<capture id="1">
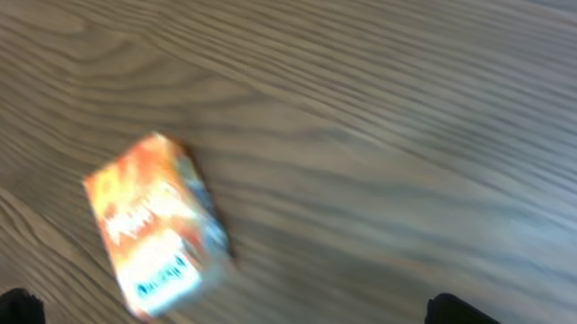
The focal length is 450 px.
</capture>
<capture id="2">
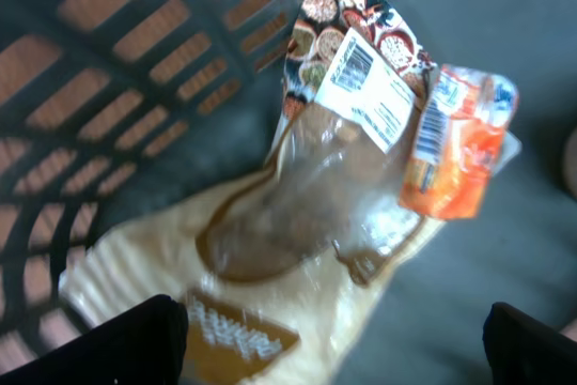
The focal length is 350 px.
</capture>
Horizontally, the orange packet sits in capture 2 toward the right.
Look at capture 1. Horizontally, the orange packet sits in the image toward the left.
